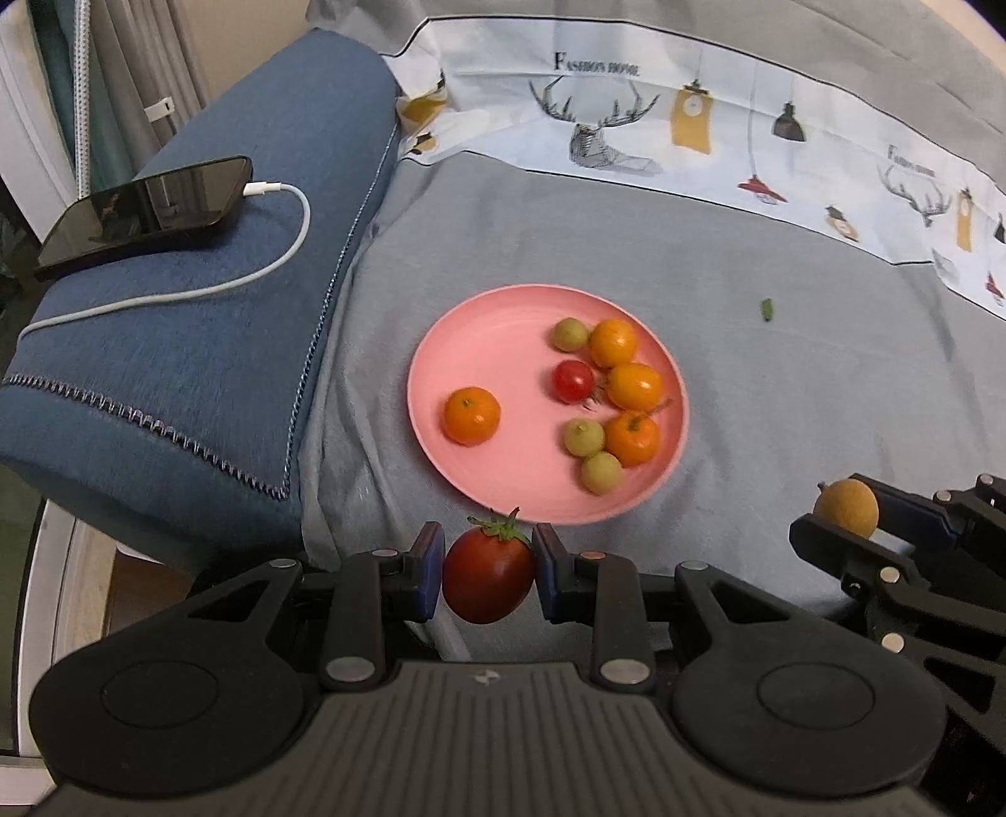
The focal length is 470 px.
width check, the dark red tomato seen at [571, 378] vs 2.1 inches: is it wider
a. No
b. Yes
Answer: a
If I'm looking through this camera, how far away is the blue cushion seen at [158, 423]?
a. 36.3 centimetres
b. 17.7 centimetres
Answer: b
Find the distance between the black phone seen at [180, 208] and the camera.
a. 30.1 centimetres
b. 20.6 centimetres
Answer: b
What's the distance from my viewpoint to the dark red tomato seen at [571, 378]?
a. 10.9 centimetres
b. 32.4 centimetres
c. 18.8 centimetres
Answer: b
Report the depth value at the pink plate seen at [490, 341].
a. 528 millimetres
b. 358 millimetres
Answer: b
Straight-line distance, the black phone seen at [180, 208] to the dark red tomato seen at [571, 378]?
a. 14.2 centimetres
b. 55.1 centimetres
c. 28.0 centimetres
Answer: c
